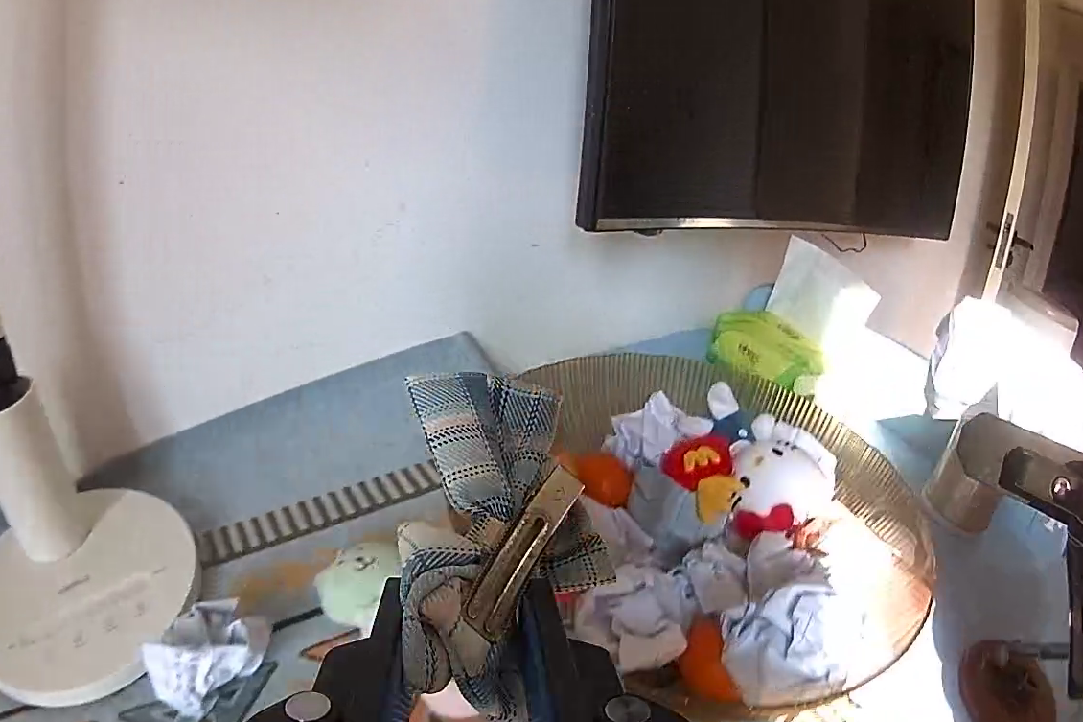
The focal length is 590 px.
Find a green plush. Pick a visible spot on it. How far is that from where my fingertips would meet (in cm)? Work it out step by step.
Where the fingertips would meet: pixel (462, 598), depth ≈ 13.1 cm
Green plush: pixel (351, 585), depth ≈ 27.8 cm
Ahead = object depth − fingertip depth = 27.8 − 13.1 = 14.7 cm
Right of the fingertips ≈ -5.5 cm
Down from the fingertips ≈ 3.4 cm
Total distance = √(ahead² + right² + down²) = √(14.7² + (-5.5)² + 3.4²) = 16.1 cm
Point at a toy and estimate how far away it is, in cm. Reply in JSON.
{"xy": [782, 468], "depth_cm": 28.1}
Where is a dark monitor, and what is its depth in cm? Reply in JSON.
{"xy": [782, 44], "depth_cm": 34.2}
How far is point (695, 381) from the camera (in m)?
0.39
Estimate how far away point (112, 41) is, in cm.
22.7
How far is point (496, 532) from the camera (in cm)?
12.2
